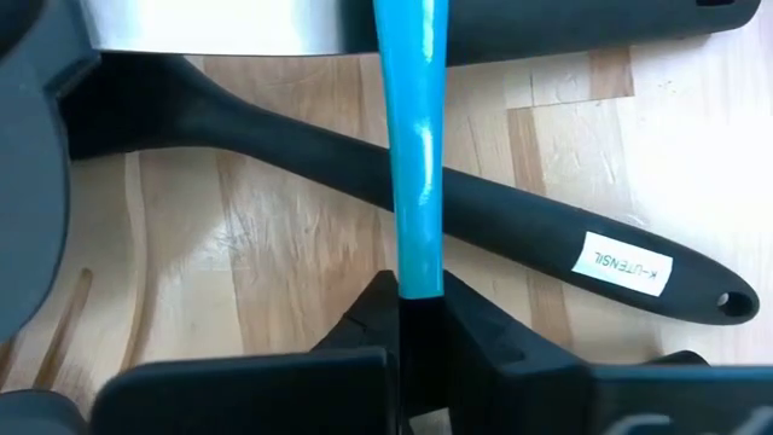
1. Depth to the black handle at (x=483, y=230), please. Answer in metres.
0.108 m.
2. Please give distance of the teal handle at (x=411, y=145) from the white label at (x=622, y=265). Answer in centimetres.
7.2 cm.
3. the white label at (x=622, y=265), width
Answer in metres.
0.012 m.
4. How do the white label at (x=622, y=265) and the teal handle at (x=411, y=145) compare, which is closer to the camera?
The teal handle.
